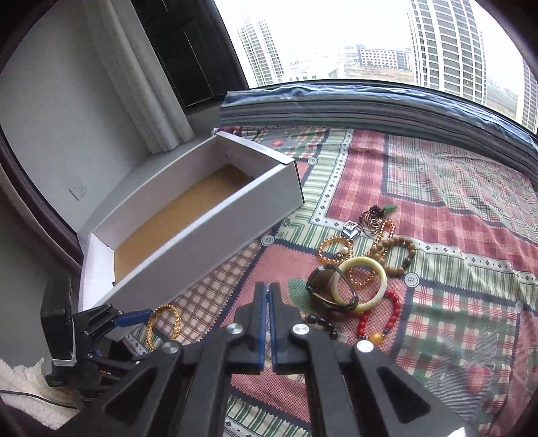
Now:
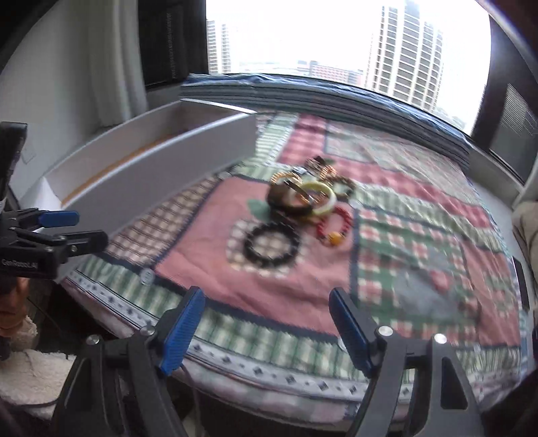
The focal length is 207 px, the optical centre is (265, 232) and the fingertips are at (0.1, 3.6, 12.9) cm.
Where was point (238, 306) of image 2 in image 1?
[264, 401]
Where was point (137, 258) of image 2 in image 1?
[182, 340]
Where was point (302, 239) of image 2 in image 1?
[340, 338]
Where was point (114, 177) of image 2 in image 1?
[158, 260]
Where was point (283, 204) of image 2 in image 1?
[326, 296]
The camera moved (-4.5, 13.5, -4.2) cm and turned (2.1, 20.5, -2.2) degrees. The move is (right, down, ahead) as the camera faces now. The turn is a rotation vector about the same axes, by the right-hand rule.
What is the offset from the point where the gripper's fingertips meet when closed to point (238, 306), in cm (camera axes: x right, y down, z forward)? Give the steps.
Match in image 1: (264, 401)
Lens distortion: too large to triangulate
Depth by eye ~ 21.4 cm
Right of the camera ~ -2.9 cm
Down from the camera ~ 8.0 cm
From the fingertips = (right, down, depth) - fingertips = (-2.9, 8.0, 21.4) - (0.1, 3.6, 12.9) = (-3.0, 4.4, 8.5) cm
Between the fingers? no
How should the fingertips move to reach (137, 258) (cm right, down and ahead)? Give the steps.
Match in image 1: (182, 340)
Lens distortion: too large to triangulate
Depth by eye ~ 24.5 cm
Right of the camera ~ -17.8 cm
Down from the camera ~ 3.6 cm
From the fingertips = (right, down, depth) - fingertips = (-17.8, 3.6, 24.5) - (0.1, 3.6, 12.9) = (-17.9, 0.0, 11.6) cm
Between the fingers? no
